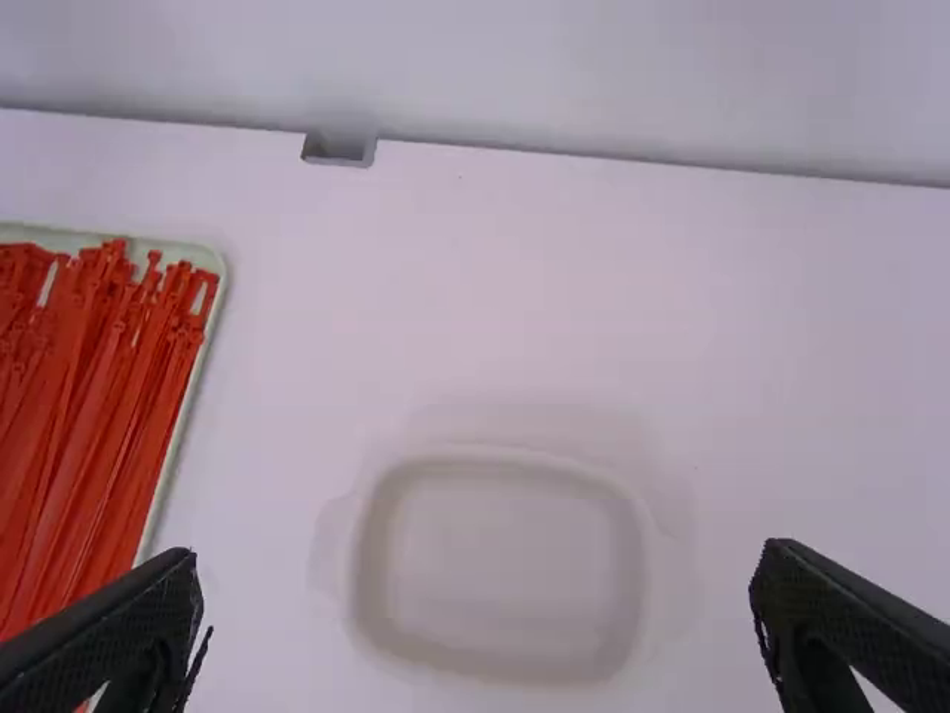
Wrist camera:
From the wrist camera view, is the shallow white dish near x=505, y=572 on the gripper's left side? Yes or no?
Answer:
no
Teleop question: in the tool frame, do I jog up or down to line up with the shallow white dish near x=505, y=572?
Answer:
down
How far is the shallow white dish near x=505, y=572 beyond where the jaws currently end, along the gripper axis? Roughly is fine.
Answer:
approx. 22 cm
